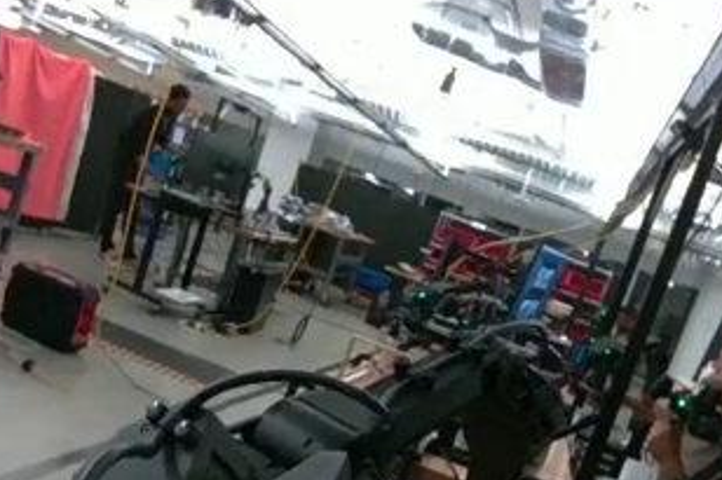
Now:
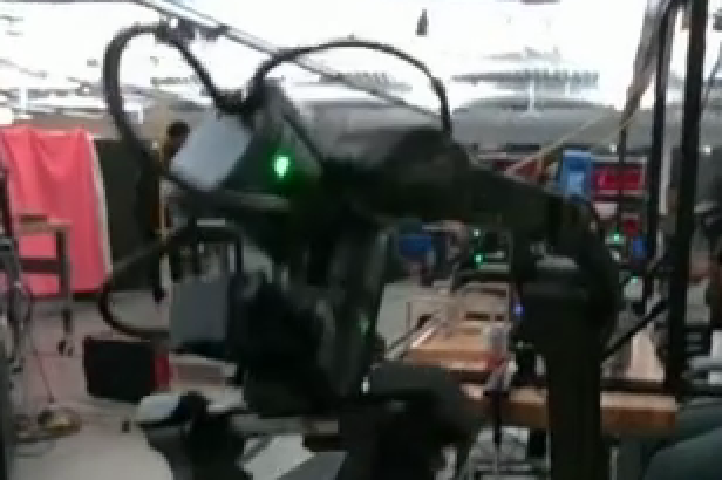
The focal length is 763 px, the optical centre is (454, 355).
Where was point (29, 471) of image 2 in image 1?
out of view
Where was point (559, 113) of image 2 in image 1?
[547, 205]
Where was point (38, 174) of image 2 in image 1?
[28, 89]
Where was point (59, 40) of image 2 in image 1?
out of view
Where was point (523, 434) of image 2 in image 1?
out of view
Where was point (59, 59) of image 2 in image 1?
out of view
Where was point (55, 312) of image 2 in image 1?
out of view
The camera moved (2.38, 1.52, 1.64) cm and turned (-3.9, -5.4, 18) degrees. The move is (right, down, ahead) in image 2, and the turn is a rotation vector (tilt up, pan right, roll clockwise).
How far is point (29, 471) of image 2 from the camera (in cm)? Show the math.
Same point in image 1: out of view, so can't triangulate
Depth ~ 341.8 cm
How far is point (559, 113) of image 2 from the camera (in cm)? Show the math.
Same point in image 1: (547, 205)
Lens distortion: small
Without the rotation = (547, 205) rotated by (3.9, 5.4, -18) degrees = (561, 115)
Shift in x = 561 - 559 = 2 px, too small to triangulate
Depth ~ 516.6 cm
